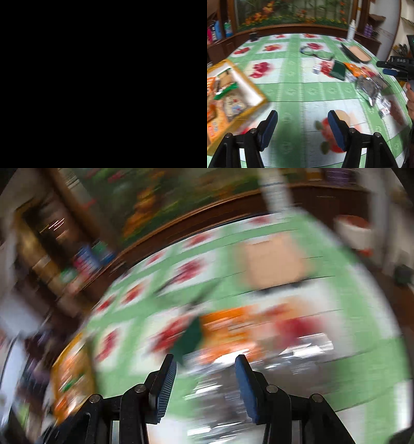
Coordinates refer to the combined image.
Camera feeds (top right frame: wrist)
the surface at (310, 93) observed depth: 0.219 m.
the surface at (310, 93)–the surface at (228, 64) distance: 0.327 m.
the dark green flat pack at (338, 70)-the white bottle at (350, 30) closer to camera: The dark green flat pack.
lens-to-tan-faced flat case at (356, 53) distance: 0.417 m.
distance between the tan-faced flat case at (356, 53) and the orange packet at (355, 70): 0.190 m.
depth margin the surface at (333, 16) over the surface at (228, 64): 0.860 m.
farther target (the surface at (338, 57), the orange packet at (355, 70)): The surface at (338, 57).
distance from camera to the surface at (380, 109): 0.199 m.
